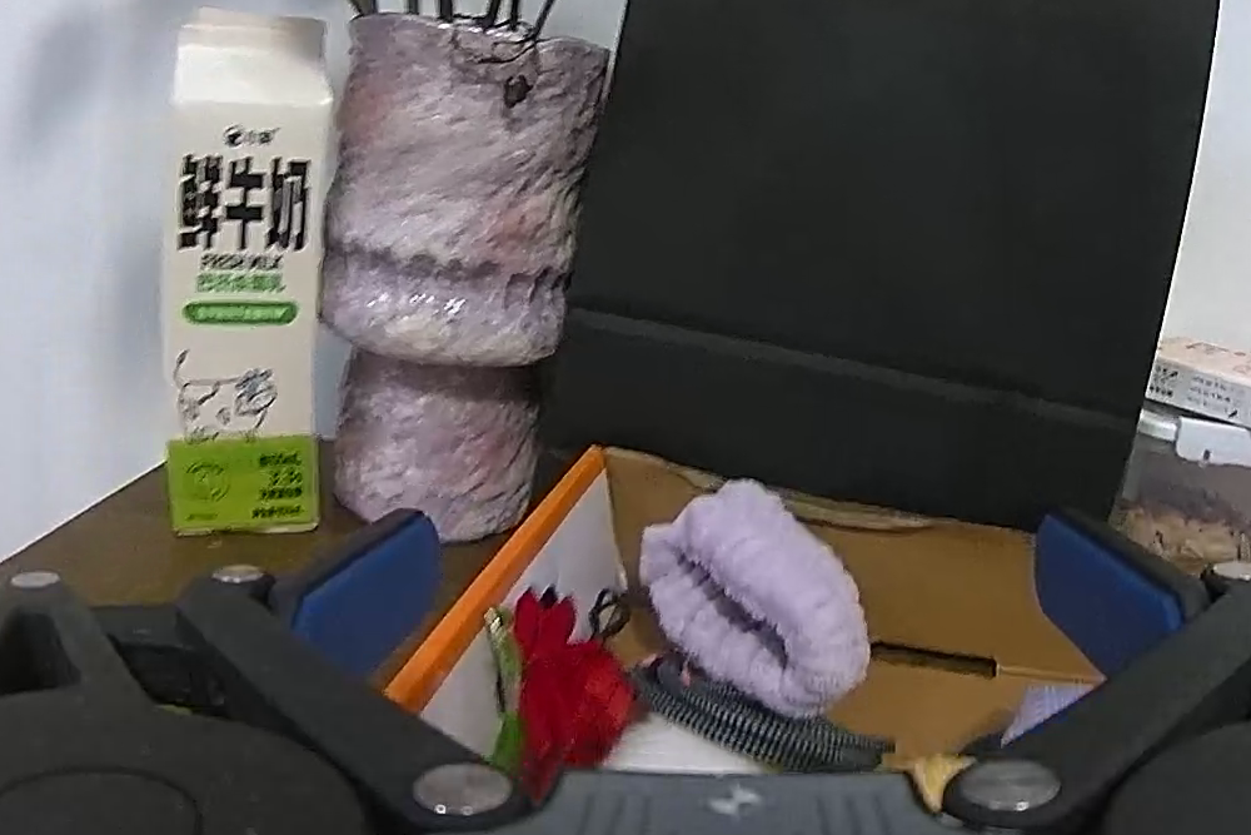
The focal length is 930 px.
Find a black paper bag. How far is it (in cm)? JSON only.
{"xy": [892, 167], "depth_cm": 37.5}
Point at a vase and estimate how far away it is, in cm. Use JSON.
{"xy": [468, 132], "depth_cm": 36.8}
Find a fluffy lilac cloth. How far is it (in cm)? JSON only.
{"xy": [746, 590], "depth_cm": 32.0}
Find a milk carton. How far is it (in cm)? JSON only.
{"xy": [253, 98], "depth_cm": 34.5}
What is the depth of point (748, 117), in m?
0.378
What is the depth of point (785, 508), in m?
0.381
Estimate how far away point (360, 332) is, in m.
0.379
